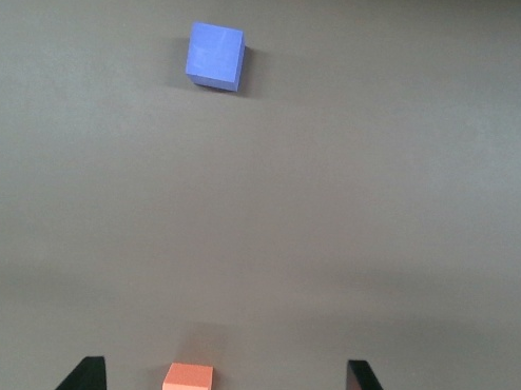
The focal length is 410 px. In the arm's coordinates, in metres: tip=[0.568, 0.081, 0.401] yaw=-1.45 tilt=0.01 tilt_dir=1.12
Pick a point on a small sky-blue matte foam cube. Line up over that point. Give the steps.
Small sky-blue matte foam cube: at (215, 45)
Where the gripper would land: (249, 229)
Gap right in the picture ~ -0.035 m
Gap up in the picture ~ 0.226 m
Picture right, in the arm's axes = (cos(yaw), sin(yaw)) = (cos(-1.45), sin(-1.45)) = (0.121, -0.993)
Picture up, in the arm's axes = (-sin(yaw), cos(yaw)) = (0.993, 0.121)
Move = gap right * picture right + gap up * picture up = -0.035 * (0.121, -0.993) + 0.226 * (0.993, 0.121) = (0.220, 0.062) m
Goal = tip + move = (0.568, 0.081) + (0.220, 0.062) = (0.788, 0.143) m
Length of the move = sqrt(0.220**2 + 0.062**2) = 0.229 m
Already lined up (within 0.02 m)? 0.229 >= 0.02, so no
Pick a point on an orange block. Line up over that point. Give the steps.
Orange block: at (187, 385)
Where the gripper would land: (249, 229)
Gap right in the picture ~ -0.084 m
Gap up in the picture ~ -0.201 m
Picture right, in the arm's axes = (cos(yaw), sin(yaw)) = (cos(-1.45), sin(-1.45)) = (0.121, -0.993)
Picture up, in the arm's axes = (-sin(yaw), cos(yaw)) = (0.993, 0.121)
Move = gap right * picture right + gap up * picture up = -0.084 * (0.121, -0.993) + (-0.201) * (0.993, 0.121) = (-0.210, 0.059) m
Goal = tip + move = (0.568, 0.081) + (-0.210, 0.059) = (0.358, 0.140) m
Length of the move = sqrt((-0.210)**2 + 0.059**2) = 0.218 m
Already lined up (within 0.02 m)? 0.218 >= 0.02, so no
